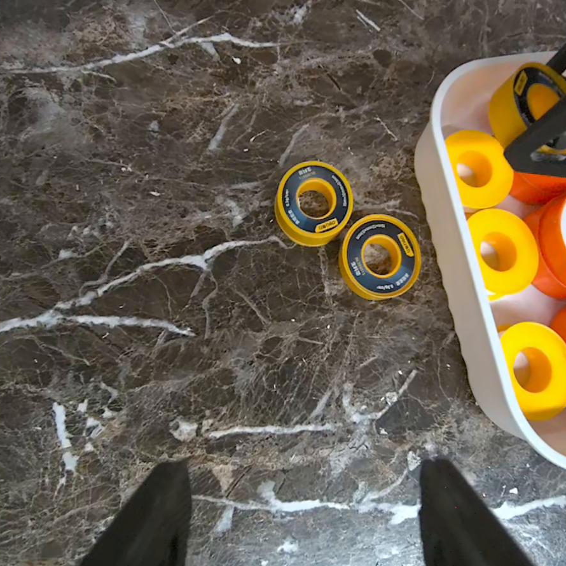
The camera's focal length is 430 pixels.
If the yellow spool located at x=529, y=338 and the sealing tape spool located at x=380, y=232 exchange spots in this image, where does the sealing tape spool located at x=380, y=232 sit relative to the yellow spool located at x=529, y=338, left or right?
right
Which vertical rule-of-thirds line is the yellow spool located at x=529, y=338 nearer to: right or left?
right
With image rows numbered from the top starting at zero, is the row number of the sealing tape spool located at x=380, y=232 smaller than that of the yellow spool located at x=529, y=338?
yes
